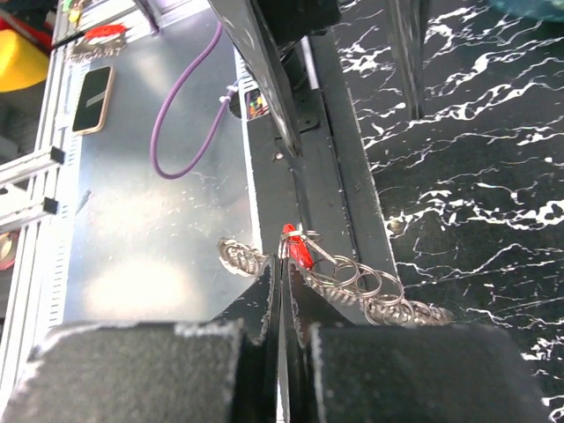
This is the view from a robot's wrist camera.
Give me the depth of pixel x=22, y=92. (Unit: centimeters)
approx. 210.0 cm
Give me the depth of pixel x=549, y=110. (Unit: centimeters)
approx. 40.8 cm
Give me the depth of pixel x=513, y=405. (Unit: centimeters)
approx. 2.9 cm
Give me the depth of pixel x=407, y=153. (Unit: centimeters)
approx. 44.7 cm
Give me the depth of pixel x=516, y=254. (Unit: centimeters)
approx. 37.0 cm
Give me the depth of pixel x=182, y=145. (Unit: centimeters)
approx. 57.3 cm
